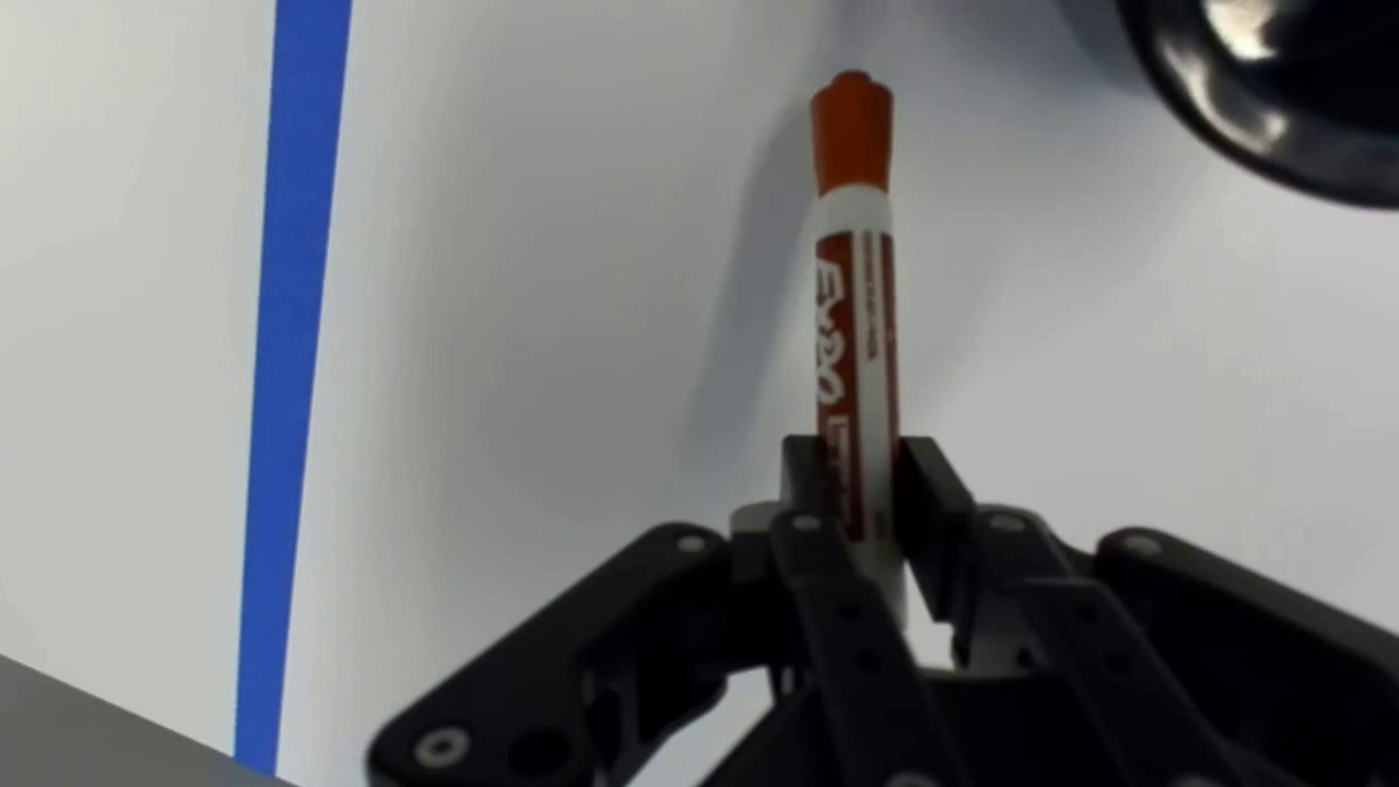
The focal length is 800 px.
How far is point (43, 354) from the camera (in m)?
0.309
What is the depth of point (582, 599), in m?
0.106
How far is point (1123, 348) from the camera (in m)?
0.222
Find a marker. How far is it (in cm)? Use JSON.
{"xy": [853, 105], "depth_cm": 17.2}
